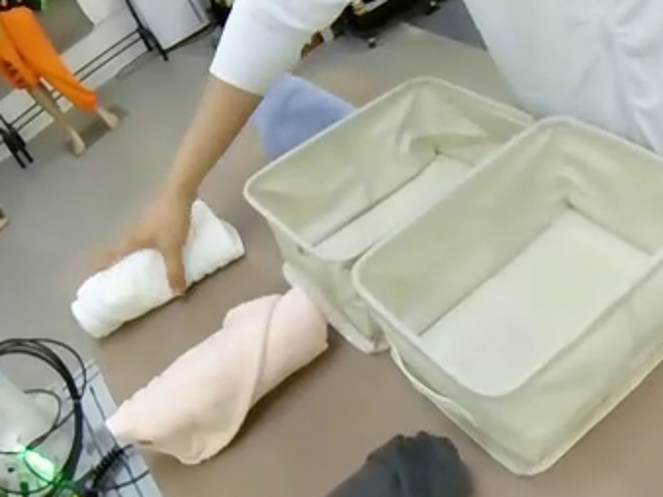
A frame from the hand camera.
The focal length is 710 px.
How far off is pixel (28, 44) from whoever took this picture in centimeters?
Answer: approx. 327.0 cm
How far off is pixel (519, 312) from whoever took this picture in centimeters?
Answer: approx. 69.8 cm
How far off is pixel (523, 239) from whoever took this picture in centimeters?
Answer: approx. 74.8 cm
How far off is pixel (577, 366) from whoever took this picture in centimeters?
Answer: approx. 51.6 cm
